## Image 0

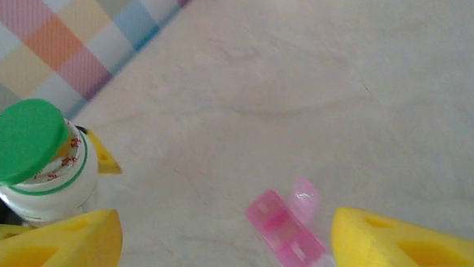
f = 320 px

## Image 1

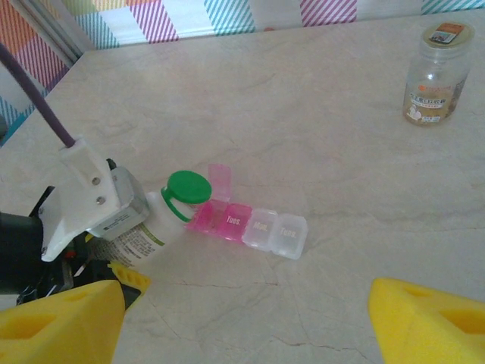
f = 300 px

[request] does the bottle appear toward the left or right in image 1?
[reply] Right.
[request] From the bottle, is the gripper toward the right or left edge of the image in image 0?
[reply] Right.
